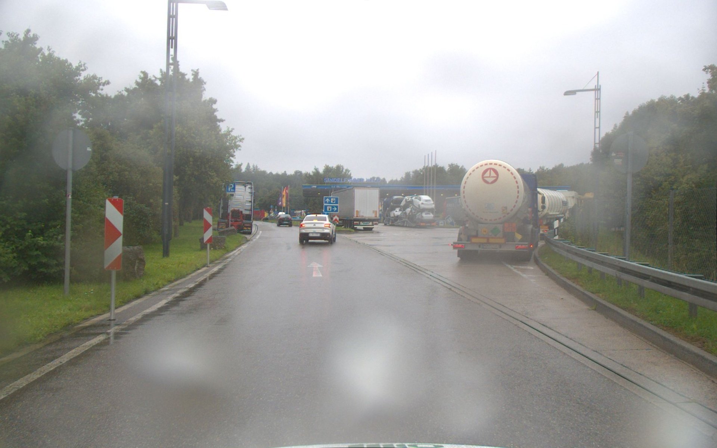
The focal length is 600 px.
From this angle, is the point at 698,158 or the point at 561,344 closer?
the point at 561,344

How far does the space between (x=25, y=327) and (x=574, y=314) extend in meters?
7.75

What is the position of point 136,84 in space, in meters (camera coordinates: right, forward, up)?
(-15.28, 40.42, 8.71)

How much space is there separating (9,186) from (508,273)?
1164 cm

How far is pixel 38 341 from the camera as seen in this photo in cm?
722

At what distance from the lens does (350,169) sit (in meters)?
57.3

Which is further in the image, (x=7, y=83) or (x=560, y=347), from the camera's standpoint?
(x=7, y=83)

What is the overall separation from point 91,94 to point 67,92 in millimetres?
533

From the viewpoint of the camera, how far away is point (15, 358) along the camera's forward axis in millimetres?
6540

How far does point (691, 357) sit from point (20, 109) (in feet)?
37.9

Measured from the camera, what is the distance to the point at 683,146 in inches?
750

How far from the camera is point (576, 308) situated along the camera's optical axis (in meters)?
10.0

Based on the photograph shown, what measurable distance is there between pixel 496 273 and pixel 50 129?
35.9 feet

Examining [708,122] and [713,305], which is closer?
[713,305]

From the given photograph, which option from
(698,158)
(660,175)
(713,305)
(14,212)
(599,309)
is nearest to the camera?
(713,305)

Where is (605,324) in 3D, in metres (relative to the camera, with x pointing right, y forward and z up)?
(3.41, 8.54, -1.41)

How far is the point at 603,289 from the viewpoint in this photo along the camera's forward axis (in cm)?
1093

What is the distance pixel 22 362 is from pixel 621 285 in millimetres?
9401

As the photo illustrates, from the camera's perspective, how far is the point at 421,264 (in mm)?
19704

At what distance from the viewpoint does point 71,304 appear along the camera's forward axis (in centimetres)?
900

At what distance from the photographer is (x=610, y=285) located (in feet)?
36.9

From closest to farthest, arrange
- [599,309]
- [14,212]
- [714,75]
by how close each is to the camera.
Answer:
1. [599,309]
2. [14,212]
3. [714,75]

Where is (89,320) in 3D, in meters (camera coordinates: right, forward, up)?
(-3.93, 8.62, -1.36)
